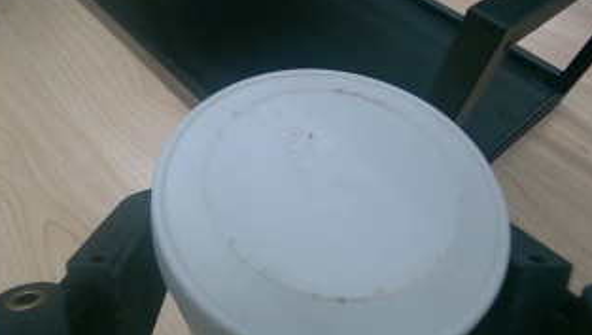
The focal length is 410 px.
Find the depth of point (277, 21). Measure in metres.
Close to 0.312 metres.

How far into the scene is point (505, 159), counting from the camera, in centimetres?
Maybe 25.0 centimetres.

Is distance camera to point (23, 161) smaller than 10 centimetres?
no

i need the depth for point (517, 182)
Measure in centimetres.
Point (517, 182) sits about 24.0 centimetres away.

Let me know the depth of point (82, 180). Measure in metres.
About 0.216 metres.

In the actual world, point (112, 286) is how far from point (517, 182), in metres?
About 0.234 metres, straight-line.

